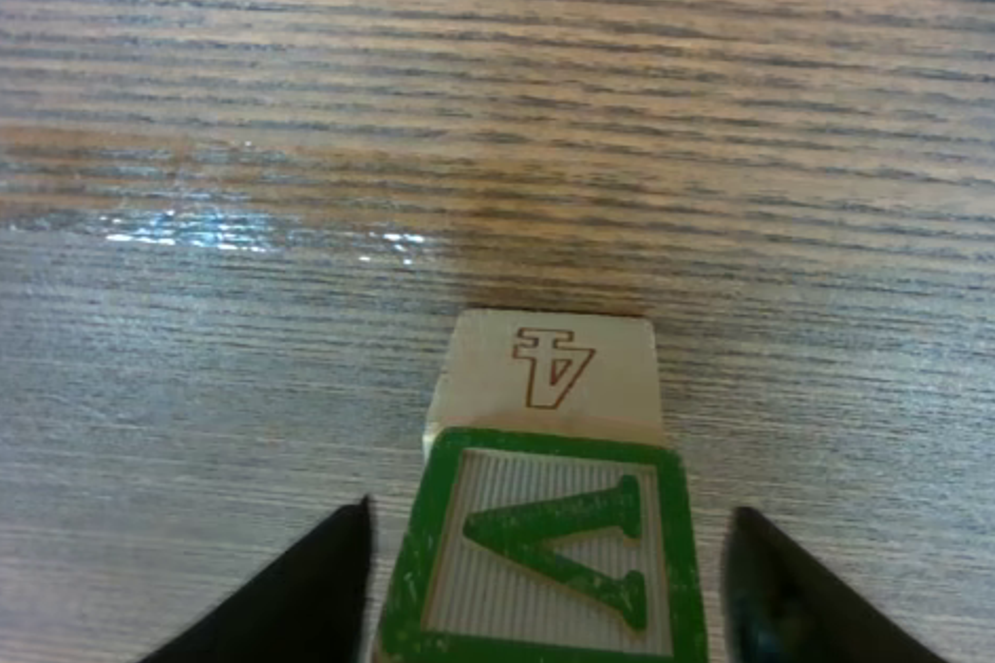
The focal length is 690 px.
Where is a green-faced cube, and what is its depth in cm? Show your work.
Location: (543, 581)
Edge pixels: (402, 548), (693, 548)
Size in the image = 693 - 402 = 291 px
Real size ~ 2.9 cm
Depth = focal length * real size / size in the image = 690 * 2.9 / 291 = 6.9 cm
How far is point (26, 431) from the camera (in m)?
0.135
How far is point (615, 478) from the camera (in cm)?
7.7
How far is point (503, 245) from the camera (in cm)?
10.5
